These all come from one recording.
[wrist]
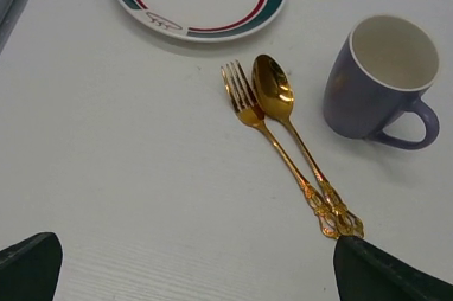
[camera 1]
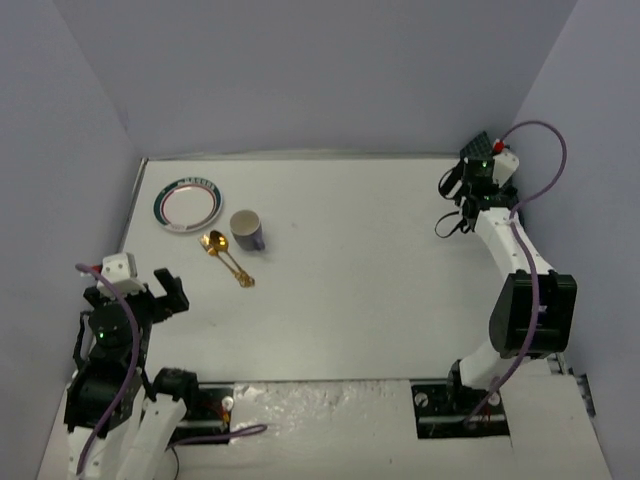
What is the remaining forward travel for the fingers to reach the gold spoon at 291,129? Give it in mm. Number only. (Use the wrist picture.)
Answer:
253
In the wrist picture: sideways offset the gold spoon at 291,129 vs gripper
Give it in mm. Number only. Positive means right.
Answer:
79
